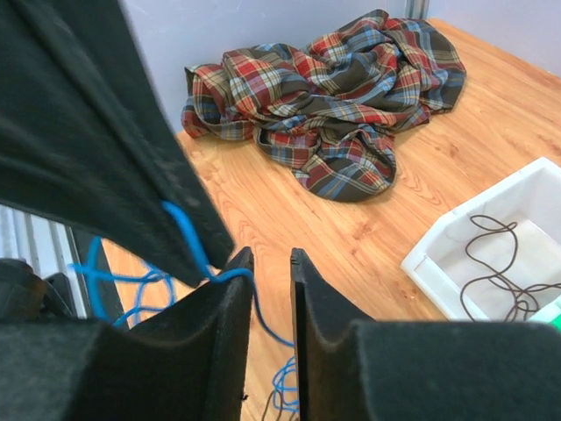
checking depth order, the surface at (x=395, y=307) or the surface at (x=51, y=53) nearer the camera? -> The surface at (x=51, y=53), I think.
Let me know the depth of the surface at (x=301, y=239). Report lengths in cm. -> Maybe 45.4cm.
Need depth of the surface at (x=434, y=23) from the camera. Report lengths in cm. -> About 71.3cm from the camera.
Is the surface at (x=549, y=362) or is the surface at (x=480, y=253) the farther one from the camera? -> The surface at (x=480, y=253) sits farther back.
